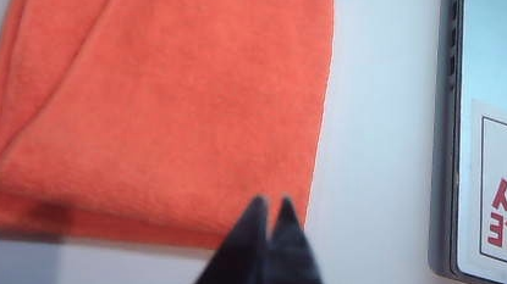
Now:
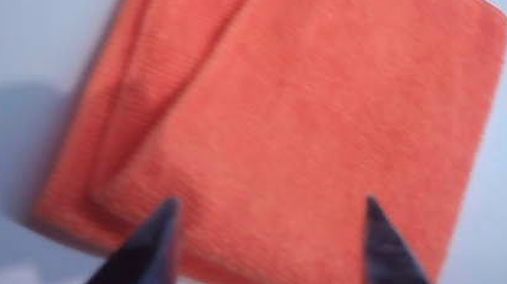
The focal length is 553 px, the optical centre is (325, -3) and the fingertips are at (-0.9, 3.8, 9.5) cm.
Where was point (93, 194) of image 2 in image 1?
out of view
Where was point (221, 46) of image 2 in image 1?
[79, 61]
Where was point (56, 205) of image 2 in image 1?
out of view
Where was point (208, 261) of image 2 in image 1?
[91, 210]
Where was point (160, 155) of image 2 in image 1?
[36, 144]
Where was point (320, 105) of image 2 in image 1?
[174, 83]
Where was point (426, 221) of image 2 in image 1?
[287, 146]
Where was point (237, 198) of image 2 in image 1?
[107, 160]
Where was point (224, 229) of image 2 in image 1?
[98, 184]
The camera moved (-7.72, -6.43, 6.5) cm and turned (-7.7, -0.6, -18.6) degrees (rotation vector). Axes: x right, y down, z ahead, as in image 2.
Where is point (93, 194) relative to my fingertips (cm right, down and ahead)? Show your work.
Same point in image 1: out of view, so can't triangulate
Depth: about 17.8 cm
Right of the camera = (x - centre x) * depth / focal length = (93 - 325) * 17.8 / 553 = -7.5 cm
Down from the camera = (y - centre y) * depth / focal length = (194 - (-3)) * 17.8 / 553 = 6.3 cm
Offset = (right, down, depth) - fingertips = (-7.5, 6.3, 17.8) - (-0.9, 3.8, 9.5) = (-6.6, 2.5, 8.3) cm
Would the fingertips close on that exact spot? no
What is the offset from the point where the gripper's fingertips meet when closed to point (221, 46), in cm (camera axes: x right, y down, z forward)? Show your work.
Same point in image 1: (79, 61)
Lens distortion: small
With the camera's turn undone = (79, 61) rotated by (7.7, 0.6, 18.6) degrees = (89, -93)
Parallax in y = -93 - 46 = -139 px
Pixels from centre = -93 - (-3) = -90 px
Depth = (focal length * move down - pixels from centre * move ahead) / parallax = (553 * (-6.43) - (-90) * 6.5) / (-139) = (-3555.79 - (-585)) / (-139) = -2970.79 / (-139) = 21.4 cm
Right of the camera = (x - centre x) * depth / focal length = (221 - 325) * 21.4 / 553 = -4.0 cm
Down from the camera = (y - centre y) * depth / focal length = (46 - (-3)) * 21.4 / 553 = 1.9 cm
Offset = (right, down, depth) - fingertips = (-4.0, 1.9, 21.4) - (-0.9, 3.8, 9.5) = (-3.1, -1.9, 11.9) cm
Would the fingertips close on that exact spot? no
